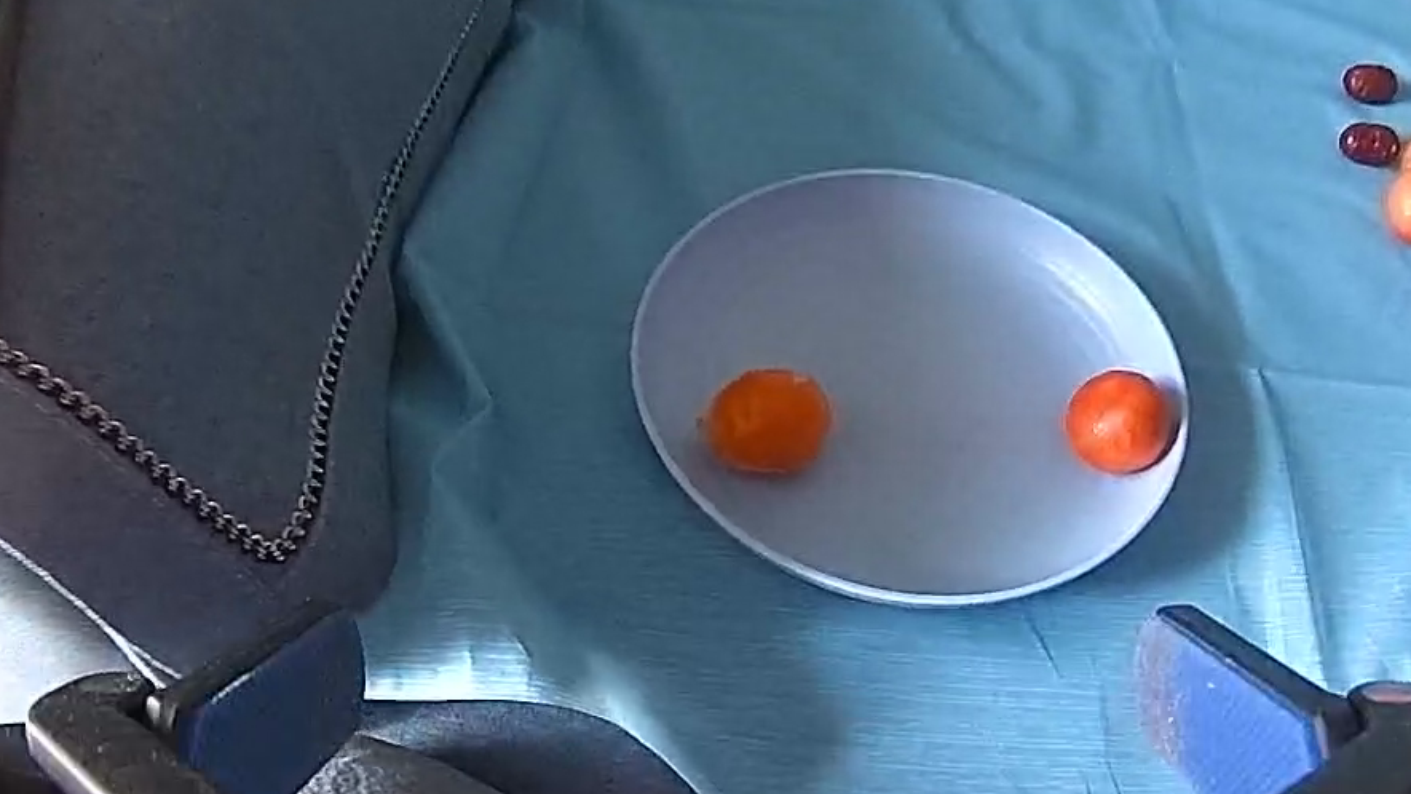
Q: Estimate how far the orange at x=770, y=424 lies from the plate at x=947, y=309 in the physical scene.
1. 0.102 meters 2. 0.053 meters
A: 1.
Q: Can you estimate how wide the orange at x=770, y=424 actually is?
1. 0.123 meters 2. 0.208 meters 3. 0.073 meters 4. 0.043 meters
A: 4.
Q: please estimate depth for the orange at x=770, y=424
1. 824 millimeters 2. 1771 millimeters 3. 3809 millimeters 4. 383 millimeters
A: 4.
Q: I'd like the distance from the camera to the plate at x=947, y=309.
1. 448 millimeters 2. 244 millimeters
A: 1.
